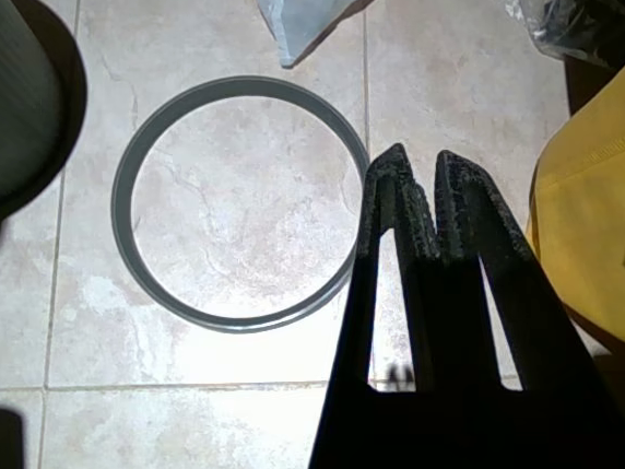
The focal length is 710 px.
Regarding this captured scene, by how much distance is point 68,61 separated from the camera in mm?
746

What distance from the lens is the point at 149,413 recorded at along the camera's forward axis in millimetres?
675

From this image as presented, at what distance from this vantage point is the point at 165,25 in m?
0.750

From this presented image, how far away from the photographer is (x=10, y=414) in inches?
26.74

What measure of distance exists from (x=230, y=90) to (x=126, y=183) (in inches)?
5.51

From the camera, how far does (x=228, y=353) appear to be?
2.239ft

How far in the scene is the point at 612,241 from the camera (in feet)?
1.947

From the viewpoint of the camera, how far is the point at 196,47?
29.27 inches

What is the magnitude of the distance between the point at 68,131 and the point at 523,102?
472mm

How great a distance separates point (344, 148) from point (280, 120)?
0.072 meters

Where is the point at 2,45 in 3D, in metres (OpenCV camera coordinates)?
(-0.237, -0.146, 0.556)

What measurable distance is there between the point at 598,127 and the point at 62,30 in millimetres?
548

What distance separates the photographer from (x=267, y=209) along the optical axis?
70.9 centimetres

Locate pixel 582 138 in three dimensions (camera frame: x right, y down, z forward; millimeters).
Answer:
(235, -84, 590)

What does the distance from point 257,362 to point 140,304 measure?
0.413 feet

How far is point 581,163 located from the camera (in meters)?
0.599

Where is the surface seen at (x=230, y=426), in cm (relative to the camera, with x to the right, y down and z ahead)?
(-7.5, 17.7, 66.8)

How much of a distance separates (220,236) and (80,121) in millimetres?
188
